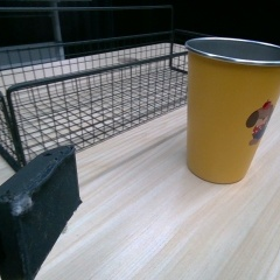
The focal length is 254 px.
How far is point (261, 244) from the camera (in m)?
0.176
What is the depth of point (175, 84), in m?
0.449
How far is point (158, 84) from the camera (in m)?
0.444
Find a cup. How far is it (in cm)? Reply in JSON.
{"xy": [233, 110], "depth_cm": 18.2}
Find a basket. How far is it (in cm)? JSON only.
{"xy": [61, 92], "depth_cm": 38.9}
